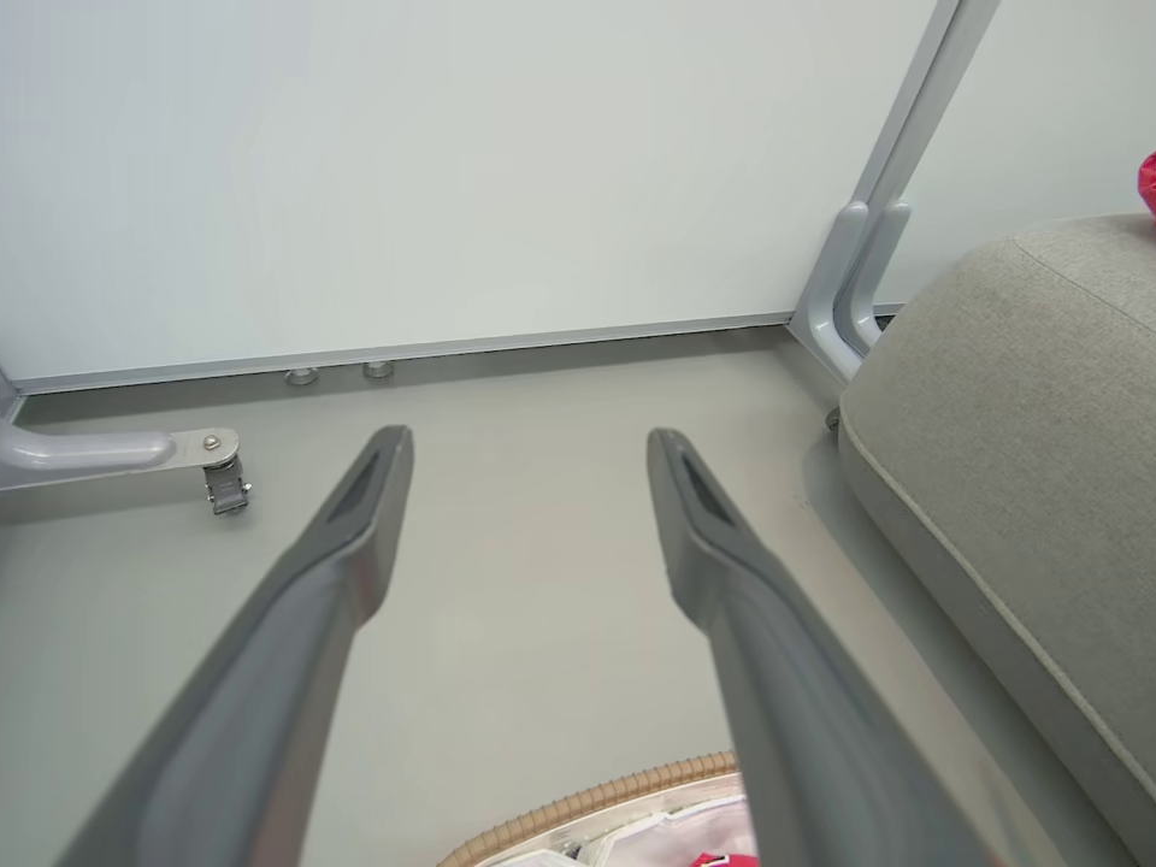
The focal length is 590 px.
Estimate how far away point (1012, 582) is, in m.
0.46
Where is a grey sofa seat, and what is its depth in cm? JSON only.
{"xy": [1061, 405], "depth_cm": 41.2}
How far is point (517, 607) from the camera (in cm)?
59.0
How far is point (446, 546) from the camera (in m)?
0.64
